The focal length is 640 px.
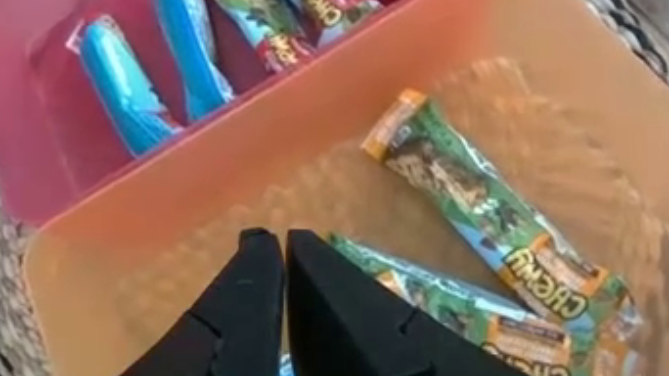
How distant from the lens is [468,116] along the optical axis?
0.32 metres

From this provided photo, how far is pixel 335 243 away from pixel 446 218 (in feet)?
0.19

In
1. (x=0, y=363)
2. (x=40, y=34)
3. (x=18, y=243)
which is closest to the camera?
(x=0, y=363)

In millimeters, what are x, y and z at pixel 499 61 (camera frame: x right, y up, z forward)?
(80, 63, 328)

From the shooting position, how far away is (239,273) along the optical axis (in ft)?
0.28

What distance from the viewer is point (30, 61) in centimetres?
38.6

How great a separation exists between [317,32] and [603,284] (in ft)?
0.57

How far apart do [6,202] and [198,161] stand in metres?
0.09

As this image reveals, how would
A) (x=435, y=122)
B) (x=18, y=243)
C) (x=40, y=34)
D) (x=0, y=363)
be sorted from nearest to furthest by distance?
1. (x=435, y=122)
2. (x=0, y=363)
3. (x=18, y=243)
4. (x=40, y=34)

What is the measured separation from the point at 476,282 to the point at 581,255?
0.143ft

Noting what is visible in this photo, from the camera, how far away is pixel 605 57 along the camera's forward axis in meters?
0.26

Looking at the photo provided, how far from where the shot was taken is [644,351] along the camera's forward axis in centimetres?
27.6

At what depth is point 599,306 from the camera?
0.26 m

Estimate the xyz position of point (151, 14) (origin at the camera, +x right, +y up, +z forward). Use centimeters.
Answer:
(-11.3, 10.7, 37.8)

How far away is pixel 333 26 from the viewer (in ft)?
1.07

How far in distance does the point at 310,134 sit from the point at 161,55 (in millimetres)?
117

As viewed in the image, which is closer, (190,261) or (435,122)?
(435,122)

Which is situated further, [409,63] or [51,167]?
[51,167]

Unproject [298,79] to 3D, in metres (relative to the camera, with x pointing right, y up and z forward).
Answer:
(-0.016, 0.047, 0.272)

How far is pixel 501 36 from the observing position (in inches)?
12.26

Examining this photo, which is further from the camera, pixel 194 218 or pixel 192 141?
pixel 194 218

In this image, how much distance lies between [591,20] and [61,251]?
236mm

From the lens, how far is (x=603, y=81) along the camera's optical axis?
271mm
